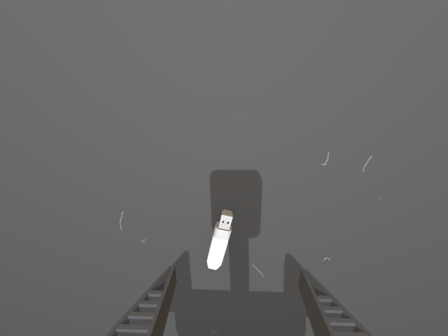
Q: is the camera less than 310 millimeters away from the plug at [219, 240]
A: yep
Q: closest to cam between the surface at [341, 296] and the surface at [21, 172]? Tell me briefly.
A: The surface at [21, 172] is closer.
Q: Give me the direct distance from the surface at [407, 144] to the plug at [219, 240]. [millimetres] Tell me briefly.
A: It's about 138 millimeters.
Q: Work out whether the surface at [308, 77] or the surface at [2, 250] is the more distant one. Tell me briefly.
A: Looks like the surface at [2, 250].
